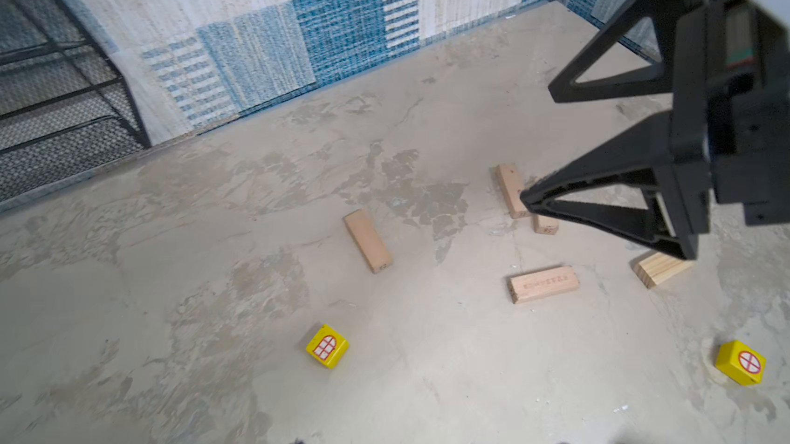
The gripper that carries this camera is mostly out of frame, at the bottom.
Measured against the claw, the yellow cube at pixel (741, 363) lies right.
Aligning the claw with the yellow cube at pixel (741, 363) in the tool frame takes 31 cm to the right and 14 cm down.
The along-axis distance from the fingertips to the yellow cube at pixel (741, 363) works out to 17 cm.
